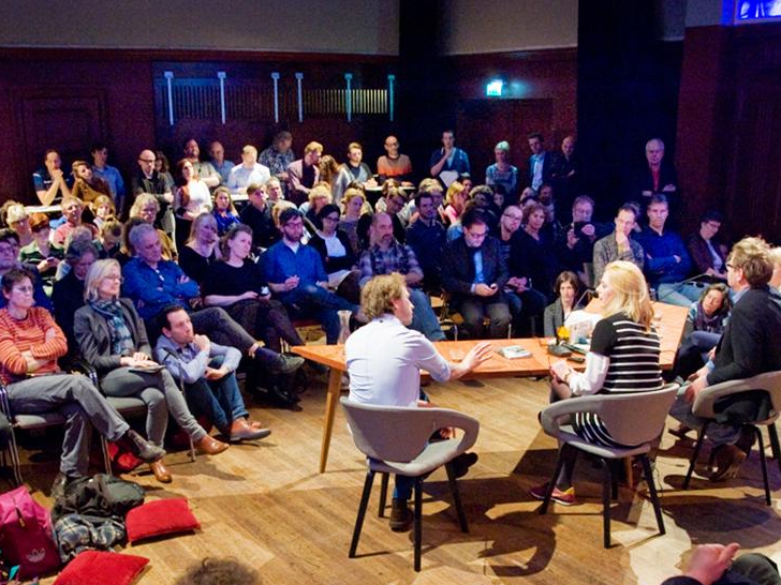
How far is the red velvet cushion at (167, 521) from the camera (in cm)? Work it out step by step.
Opposite edges: (124, 527), (195, 514)
Physical size ≈ 36.7 cm
Size in pixels = √((195 − 124)² + (527 − 514)²) = 72 px
Focal length ≈ 910 px
Distance from the camera = focal length × physical size / size in pixels = 910 × 36.7 / 72 = 463.8 cm
